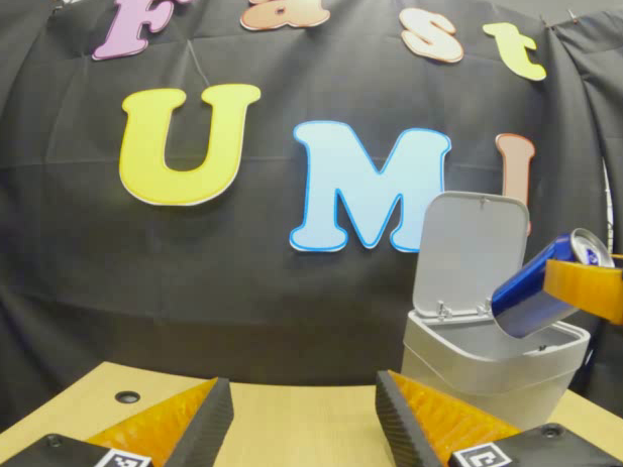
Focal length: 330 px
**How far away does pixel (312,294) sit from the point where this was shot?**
roughly 72.7 centimetres

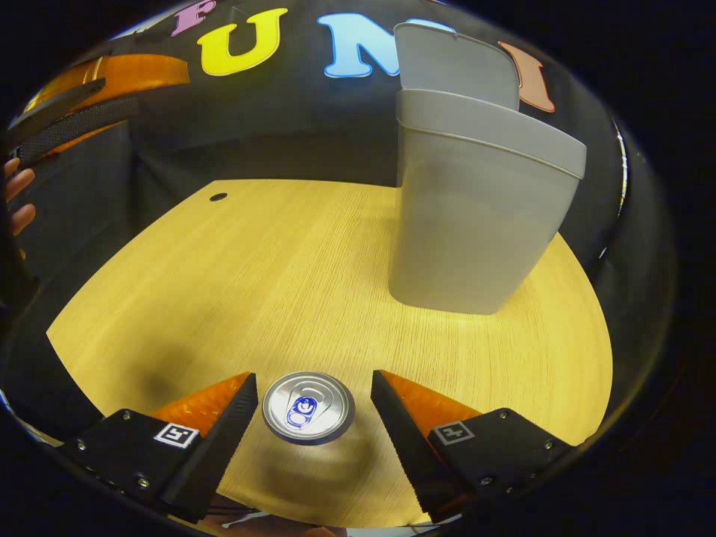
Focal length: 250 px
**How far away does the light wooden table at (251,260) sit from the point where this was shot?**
roughly 36.3 centimetres

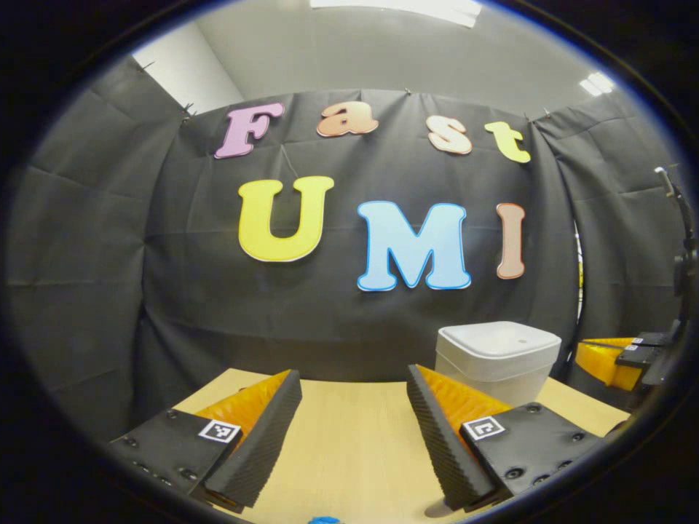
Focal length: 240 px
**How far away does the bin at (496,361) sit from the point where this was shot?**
roughly 27.8 centimetres

